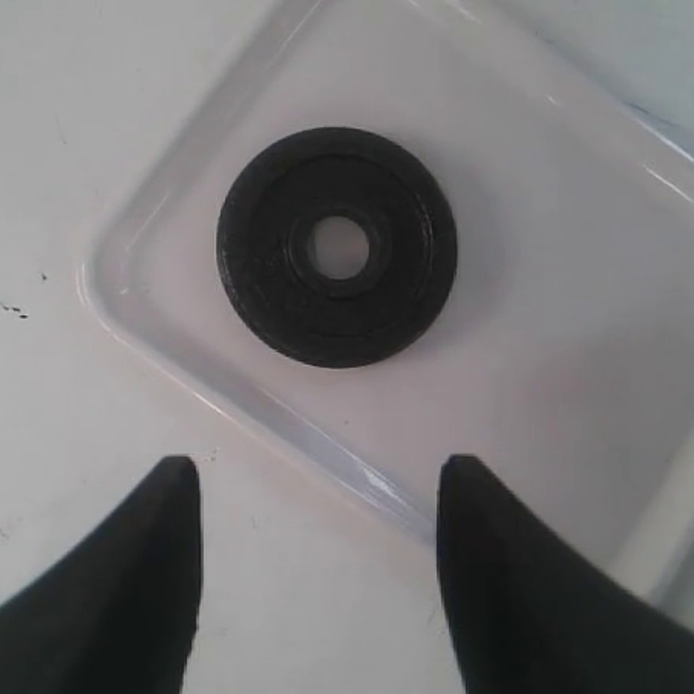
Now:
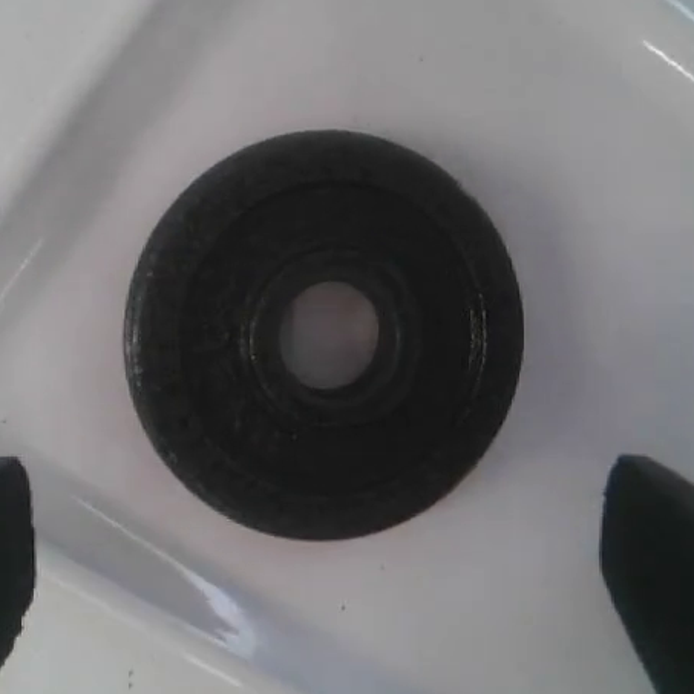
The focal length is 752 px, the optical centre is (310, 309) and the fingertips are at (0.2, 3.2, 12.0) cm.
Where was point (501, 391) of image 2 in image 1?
[443, 282]
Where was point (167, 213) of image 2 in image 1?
[244, 170]
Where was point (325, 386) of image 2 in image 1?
[336, 278]
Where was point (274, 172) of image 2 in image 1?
[304, 149]
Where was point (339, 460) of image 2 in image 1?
[342, 318]
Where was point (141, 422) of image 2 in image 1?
[224, 285]
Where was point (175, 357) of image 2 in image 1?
[245, 250]
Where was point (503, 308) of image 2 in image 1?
[442, 232]
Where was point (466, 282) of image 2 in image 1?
[421, 217]
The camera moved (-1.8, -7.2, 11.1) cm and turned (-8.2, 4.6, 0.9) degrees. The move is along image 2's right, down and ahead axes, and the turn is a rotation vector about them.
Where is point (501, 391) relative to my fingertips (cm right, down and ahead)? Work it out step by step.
In image 1: (443, 282)
Lens distortion: small
Without the rotation = (443, 282) rotated by (8.2, -4.6, -0.9) degrees = (382, 172)
Shift in y = 172 - 391 = -219 px
Pixels from centre = 172 - 309 = -137 px
Depth = (focal length * move down - pixels from centre * move ahead) / shift = (752 * (-7.2) - (-137) * 11.1) / (-219) = (-5414.4 - (-1520.7)) / (-219) = -3893.7 / (-219) = 17.8 cm
Right of the camera = (x - centre x) * depth / focal length = (501 - 310) * 17.8 / 752 = 4.5 cm
Down from the camera = (y - centre y) * depth / focal length = (391 - 309) * 17.8 / 752 = 1.9 cm
Offset = (right, down, depth) - fingertips = (4.5, 1.9, 17.8) - (0.2, 3.2, 12.0) = (4.3, -1.3, 5.8) cm
Between the fingers? no
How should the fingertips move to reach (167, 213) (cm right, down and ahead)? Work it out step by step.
In image 1: (244, 170)
Lens distortion: small
Without the rotation = (244, 170) rotated by (8.2, -4.6, -0.9) degrees = (176, 54)
Shift in y = 54 - 213 = -159 px
Pixels from centre = 54 - 309 = -255 px
Depth = (focal length * move down - pixels from centre * move ahead) / shift = (752 * (-7.2) - (-255) * 11.1) / (-159) = (-5414.4 - (-2830.5)) / (-159) = -2583.9 / (-159) = 16.3 cm
Right of the camera = (x - centre x) * depth / focal length = (167 - 310) * 16.3 / 752 = -3.1 cm
Down from the camera = (y - centre y) * depth / focal length = (213 - 309) * 16.3 / 752 = -2.1 cm
Offset = (right, down, depth) - fingertips = (-3.1, -2.1, 16.3) - (0.2, 3.2, 12.0) = (-3.3, -5.3, 4.3) cm
Between the fingers? no
